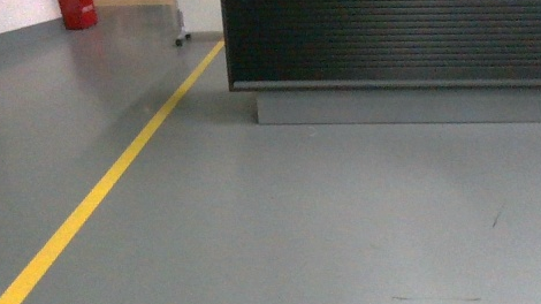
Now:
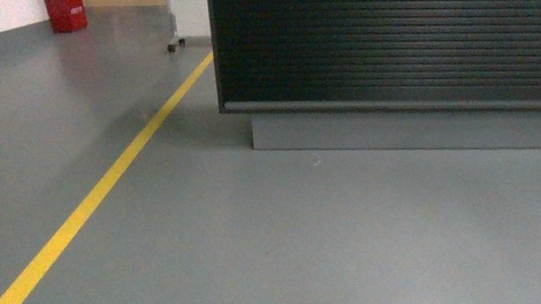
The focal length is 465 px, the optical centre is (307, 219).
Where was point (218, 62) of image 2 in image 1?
[228, 47]
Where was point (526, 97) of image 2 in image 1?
[496, 76]
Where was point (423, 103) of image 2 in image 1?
[406, 82]
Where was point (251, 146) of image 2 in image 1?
[256, 122]
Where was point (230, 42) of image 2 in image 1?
[239, 29]
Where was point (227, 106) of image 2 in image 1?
[236, 85]
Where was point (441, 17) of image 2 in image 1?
[420, 7]
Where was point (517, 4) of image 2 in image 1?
out of view
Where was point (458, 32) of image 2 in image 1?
[435, 20]
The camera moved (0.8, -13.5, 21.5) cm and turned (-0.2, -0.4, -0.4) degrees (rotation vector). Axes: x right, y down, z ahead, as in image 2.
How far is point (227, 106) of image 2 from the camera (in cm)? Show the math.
Match in image 1: (236, 85)
Lens distortion: small
Without the rotation = (236, 85) rotated by (0.2, 0.4, 0.4) degrees = (240, 83)
Shift in y = 83 − 106 = -23 px
Pixels from centre = 83 − 219 = -136 px
Depth = (focal length × move down − pixels from centre × move ahead) / shift = (465 × (-13.5) − (-136) × 21.5) / (-23) = (-6277.5 − (-2924)) / (-23) = -3353.5 / (-23) = 145.8 cm
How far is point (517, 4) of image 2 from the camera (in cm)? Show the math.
Match in image 1: out of view, so can't triangulate
Estimated depth ≈ 130.6 cm
